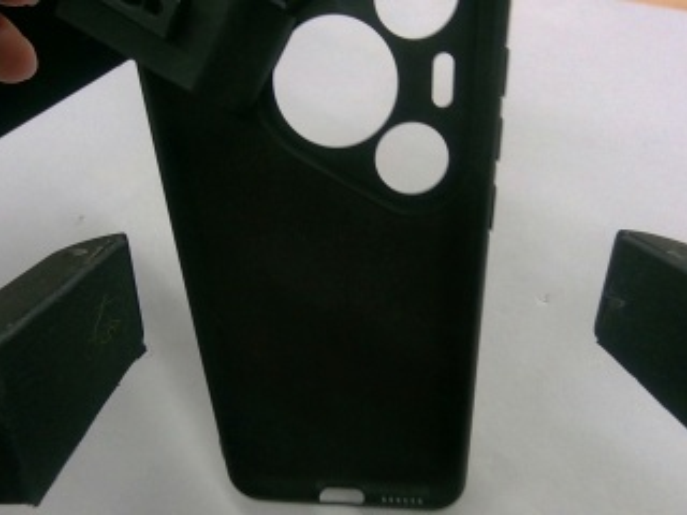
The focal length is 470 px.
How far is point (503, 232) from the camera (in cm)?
23.2
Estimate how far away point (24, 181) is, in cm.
33.9
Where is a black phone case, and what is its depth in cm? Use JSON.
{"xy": [333, 262], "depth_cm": 11.8}
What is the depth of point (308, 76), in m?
0.35
